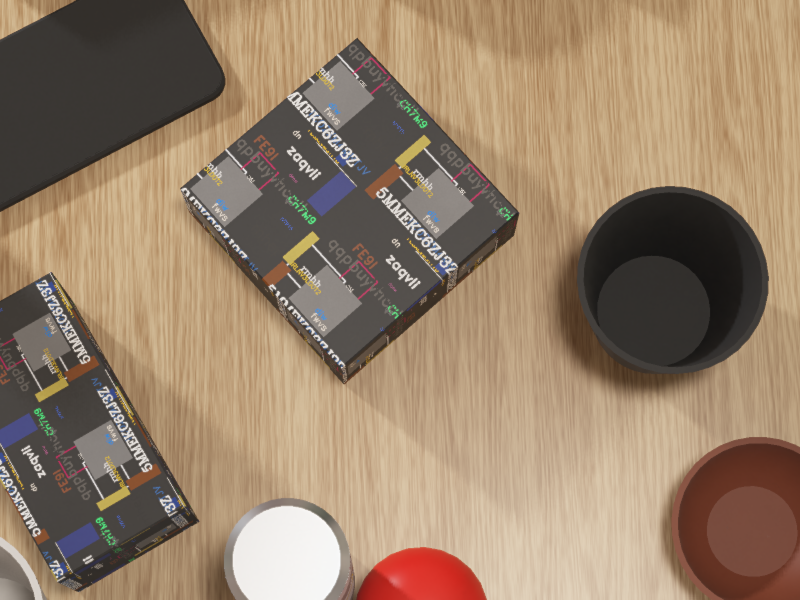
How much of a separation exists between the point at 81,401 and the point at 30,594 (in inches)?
4.38

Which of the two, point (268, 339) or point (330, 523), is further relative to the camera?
point (268, 339)

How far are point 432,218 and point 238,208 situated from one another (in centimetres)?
9.1

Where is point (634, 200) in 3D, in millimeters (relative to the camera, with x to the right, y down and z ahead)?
(107, -45, 1014)

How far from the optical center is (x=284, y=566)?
92.6 centimetres

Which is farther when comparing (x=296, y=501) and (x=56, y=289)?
(x=56, y=289)

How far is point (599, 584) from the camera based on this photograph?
1.059 m

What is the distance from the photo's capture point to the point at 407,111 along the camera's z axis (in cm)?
105.3

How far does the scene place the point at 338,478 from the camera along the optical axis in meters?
1.068

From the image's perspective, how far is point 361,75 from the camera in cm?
105.6

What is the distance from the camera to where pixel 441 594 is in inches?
39.45

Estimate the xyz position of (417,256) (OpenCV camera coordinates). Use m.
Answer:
(0.008, -0.020, 1.039)

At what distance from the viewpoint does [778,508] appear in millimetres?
1062

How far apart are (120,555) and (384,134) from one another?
0.762 ft

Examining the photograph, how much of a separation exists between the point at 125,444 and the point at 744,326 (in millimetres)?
286

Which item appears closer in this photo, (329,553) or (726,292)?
(329,553)

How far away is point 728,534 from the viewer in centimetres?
106.0
